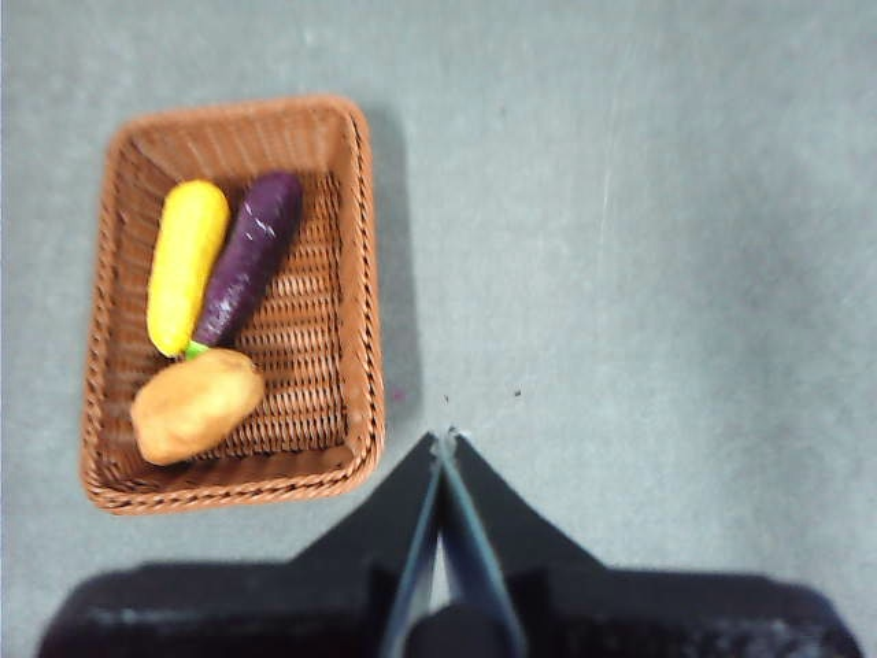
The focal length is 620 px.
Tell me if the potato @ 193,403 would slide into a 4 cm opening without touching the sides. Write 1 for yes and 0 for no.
0

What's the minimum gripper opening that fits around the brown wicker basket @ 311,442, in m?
approx. 0.188 m

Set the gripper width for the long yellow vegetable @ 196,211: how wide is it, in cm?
approx. 3.7 cm

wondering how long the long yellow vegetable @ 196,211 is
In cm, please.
approx. 12.7 cm

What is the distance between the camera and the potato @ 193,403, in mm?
approx. 384 mm

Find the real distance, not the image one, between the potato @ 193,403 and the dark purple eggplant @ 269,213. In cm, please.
approx. 14.3 cm

